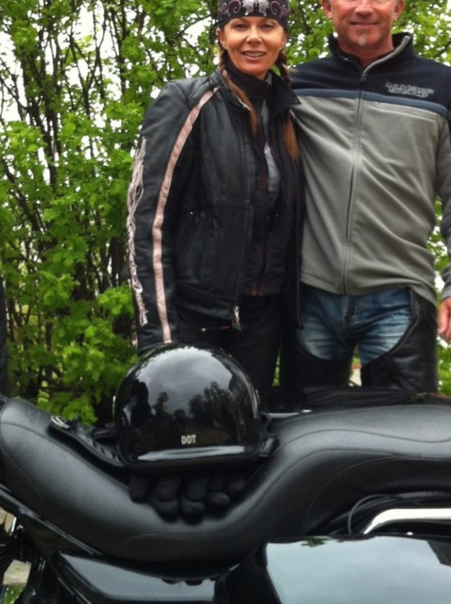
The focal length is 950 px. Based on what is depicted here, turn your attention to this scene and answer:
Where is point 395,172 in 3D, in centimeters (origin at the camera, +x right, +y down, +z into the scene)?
(46, -35, 252)

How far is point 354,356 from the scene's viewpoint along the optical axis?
2757mm

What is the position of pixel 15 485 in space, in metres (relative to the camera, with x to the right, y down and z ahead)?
(-0.37, 0.32, 1.69)

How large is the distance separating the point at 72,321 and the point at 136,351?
30 cm

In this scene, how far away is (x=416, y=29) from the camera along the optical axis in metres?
3.96

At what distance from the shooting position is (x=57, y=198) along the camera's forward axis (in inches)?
157

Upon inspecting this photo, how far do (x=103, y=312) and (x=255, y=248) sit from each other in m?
1.87

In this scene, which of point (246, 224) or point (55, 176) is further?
point (55, 176)

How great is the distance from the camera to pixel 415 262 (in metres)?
2.55

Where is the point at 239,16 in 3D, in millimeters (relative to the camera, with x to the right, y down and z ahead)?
(37, -740, 2397)

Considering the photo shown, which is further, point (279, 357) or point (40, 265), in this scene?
point (40, 265)

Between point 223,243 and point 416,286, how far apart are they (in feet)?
1.84

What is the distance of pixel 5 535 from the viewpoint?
5.87 ft

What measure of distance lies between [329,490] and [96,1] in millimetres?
3271

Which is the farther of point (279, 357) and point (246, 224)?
point (279, 357)

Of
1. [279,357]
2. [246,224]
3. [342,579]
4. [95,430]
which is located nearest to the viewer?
[342,579]

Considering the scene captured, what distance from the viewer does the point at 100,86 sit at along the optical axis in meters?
4.34

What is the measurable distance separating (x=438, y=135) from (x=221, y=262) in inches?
28.1

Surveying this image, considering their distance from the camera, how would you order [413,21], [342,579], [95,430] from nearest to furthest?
[342,579]
[95,430]
[413,21]

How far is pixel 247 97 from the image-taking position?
7.97 ft

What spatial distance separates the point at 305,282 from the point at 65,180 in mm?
1752

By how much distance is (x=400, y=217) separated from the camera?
2533mm

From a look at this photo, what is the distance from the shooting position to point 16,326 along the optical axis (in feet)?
14.6
